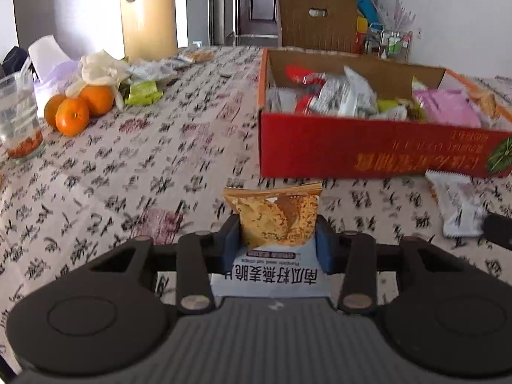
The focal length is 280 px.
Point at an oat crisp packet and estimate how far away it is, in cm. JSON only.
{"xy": [280, 216], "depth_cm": 12.4}
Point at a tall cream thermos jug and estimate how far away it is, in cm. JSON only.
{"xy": [148, 13], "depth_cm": 52.6}
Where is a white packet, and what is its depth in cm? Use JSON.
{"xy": [460, 206], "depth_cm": 20.7}
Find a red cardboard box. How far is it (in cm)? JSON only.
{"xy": [299, 146], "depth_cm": 24.0}
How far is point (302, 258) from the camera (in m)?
0.122
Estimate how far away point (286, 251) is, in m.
0.123
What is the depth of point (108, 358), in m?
0.034
